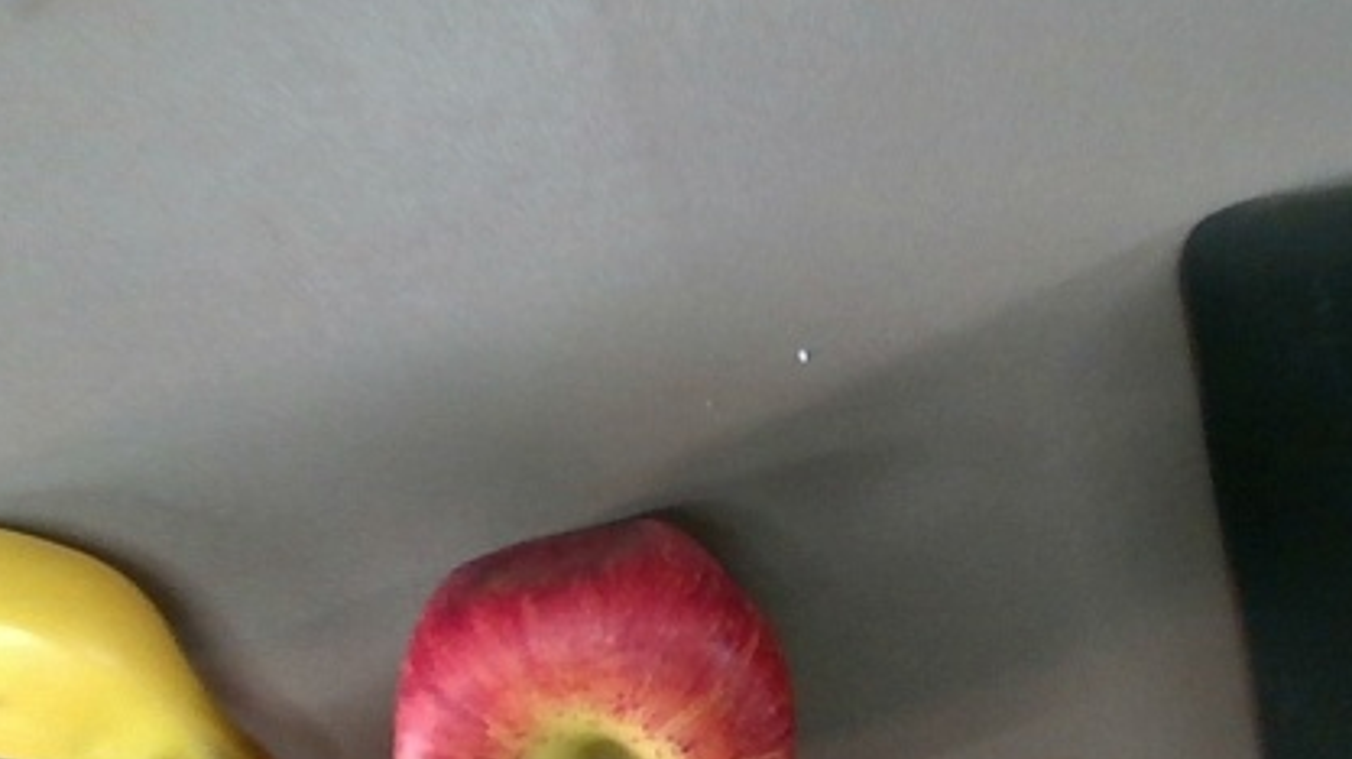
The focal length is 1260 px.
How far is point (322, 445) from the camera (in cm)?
23.6
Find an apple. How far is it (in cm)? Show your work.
Position in the image: (591, 711)
Opposite edges: (397, 746), (792, 746)
Apparent size = 792 - 397 = 395 px
True size ≈ 5.9 cm
Distance = focal length · true size / apparent size = 1260 · 5.9 / 395 = 18.8 cm
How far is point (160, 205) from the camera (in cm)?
22.9
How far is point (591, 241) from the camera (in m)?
0.232
